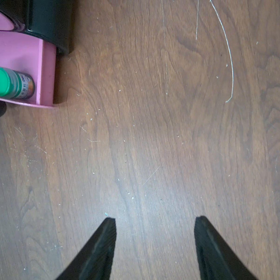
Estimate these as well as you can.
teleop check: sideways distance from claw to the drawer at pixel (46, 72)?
14.2 centimetres left

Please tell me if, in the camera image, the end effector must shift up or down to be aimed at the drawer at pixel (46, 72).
up

